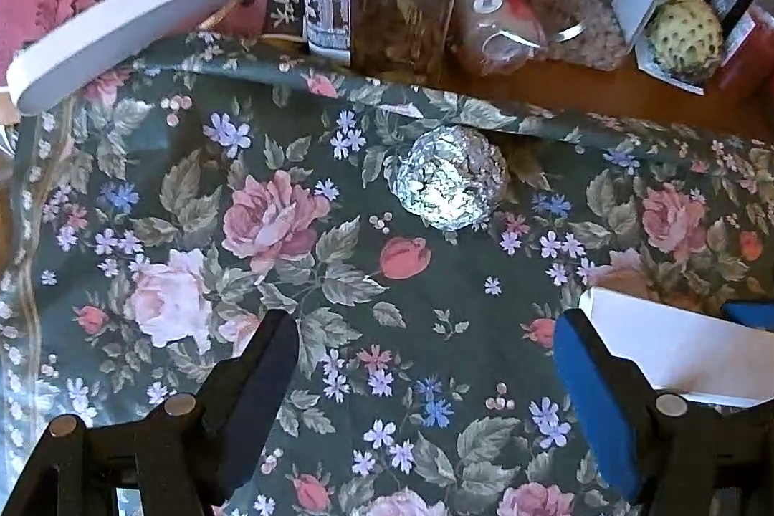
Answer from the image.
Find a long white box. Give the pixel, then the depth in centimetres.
(140, 22), 19.3 cm
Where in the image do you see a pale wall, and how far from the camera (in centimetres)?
I don't see any pale wall in this image.
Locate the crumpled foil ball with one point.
(451, 185)
